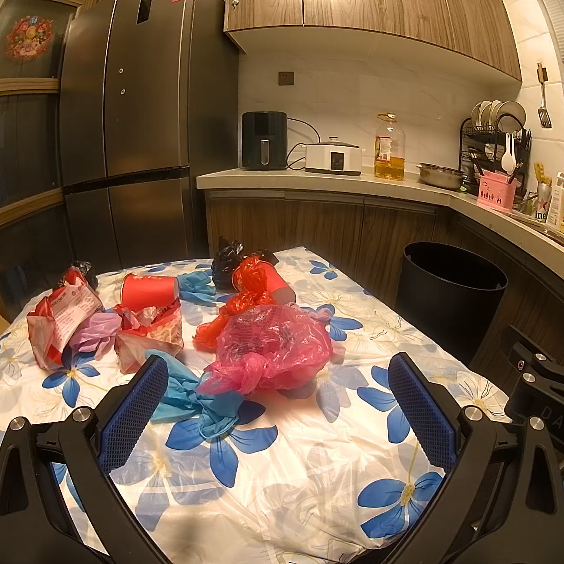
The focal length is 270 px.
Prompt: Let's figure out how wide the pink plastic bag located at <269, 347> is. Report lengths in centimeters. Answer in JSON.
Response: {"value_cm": 10.9}

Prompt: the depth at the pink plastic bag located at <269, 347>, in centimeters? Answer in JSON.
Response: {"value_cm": 24.7}

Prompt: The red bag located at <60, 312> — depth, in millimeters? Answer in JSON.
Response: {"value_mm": 262}

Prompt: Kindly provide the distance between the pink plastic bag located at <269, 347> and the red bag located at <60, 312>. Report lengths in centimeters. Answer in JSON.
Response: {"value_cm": 27.4}

